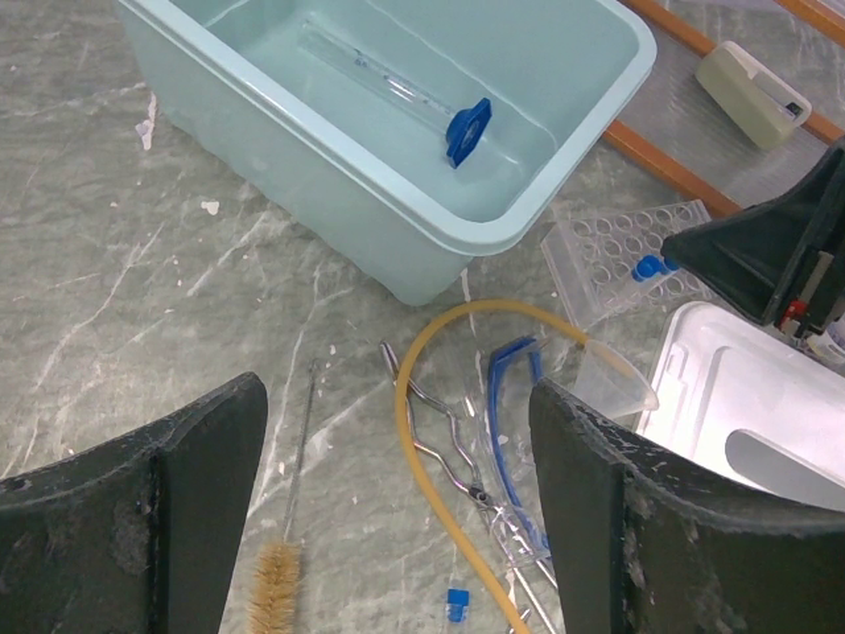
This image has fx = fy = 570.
Question: How far are you from the amber rubber tubing @ <482, 308>? Measure from the fingertips. In inches, please.
Answer: Close to 10.5 in.

